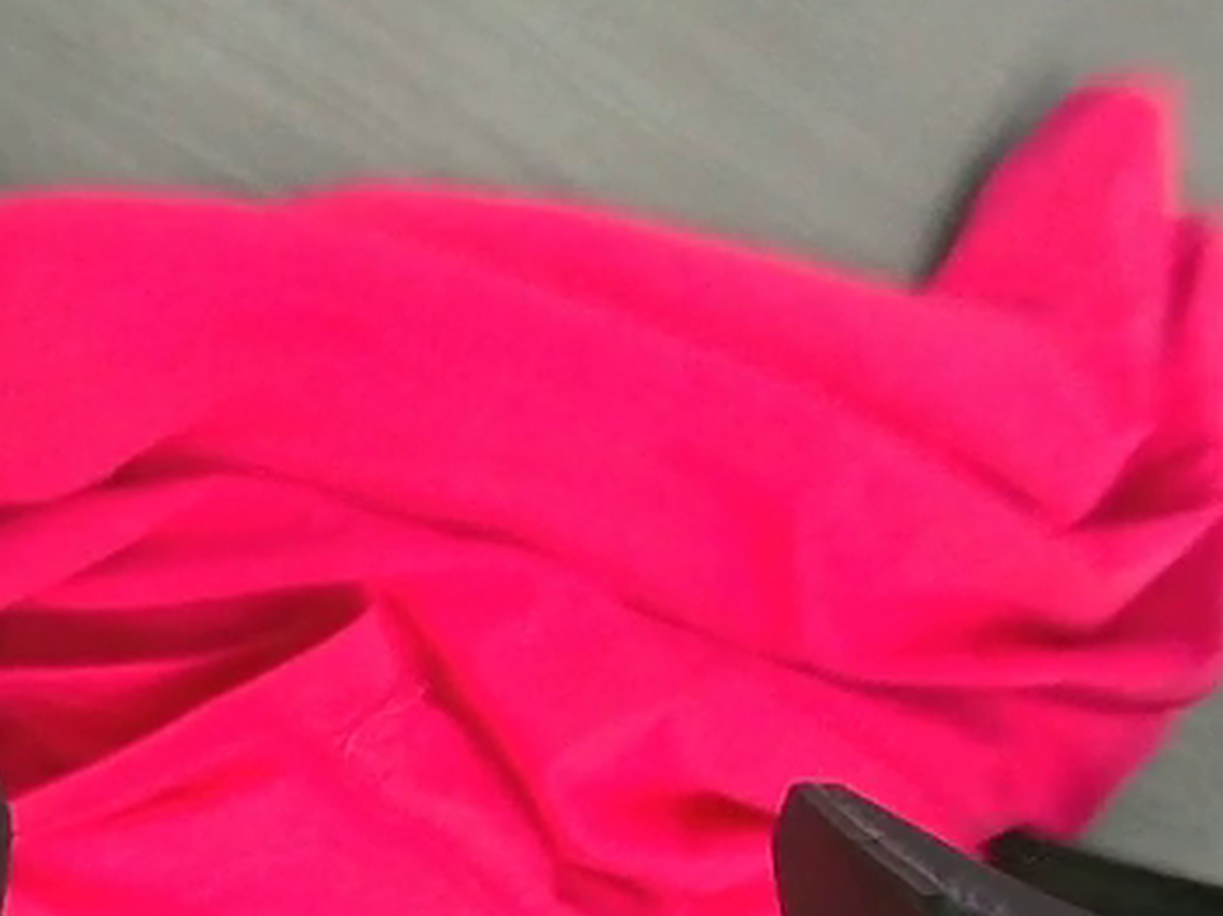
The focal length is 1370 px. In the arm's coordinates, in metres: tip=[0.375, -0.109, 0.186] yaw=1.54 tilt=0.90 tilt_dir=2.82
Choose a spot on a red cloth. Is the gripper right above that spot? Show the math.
Red cloth: at (398, 569)
Going straight down, the gripper lands at: (167, 711)
Offset right in the image ≈ 0.051 m
Offset up in the image ≈ 0.031 m
Image right, in the arm's axes = (cos(yaw), sin(yaw)) = (cos(1.54), sin(1.54)) = (0.031, 1.000)
Image up, in the arm's axes = (-sin(yaw), cos(yaw)) = (-1.000, 0.031)
Move = offset right × image right + offset up × image up = 0.051 × (0.031, 1.000) + 0.031 × (-1.000, 0.031) = (-0.029, 0.052) m
Goal = tip + move = (0.375, -0.109) + (-0.029, 0.052) = (0.346, -0.057) m
Length of the move = √((-0.029)² + 0.052²) = 0.060 m
Lined up (within 0.02 m)? 0.060 ≥ 0.02, so no
